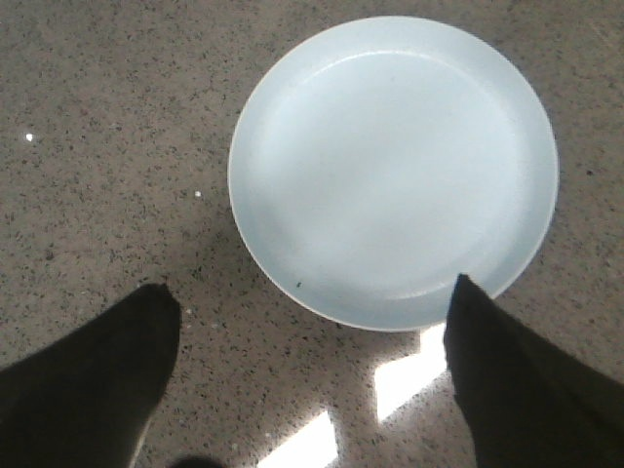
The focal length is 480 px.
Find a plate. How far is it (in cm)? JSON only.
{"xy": [390, 166], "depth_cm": 28.9}
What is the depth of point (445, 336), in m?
0.114
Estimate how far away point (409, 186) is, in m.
0.286
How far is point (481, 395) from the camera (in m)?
0.095
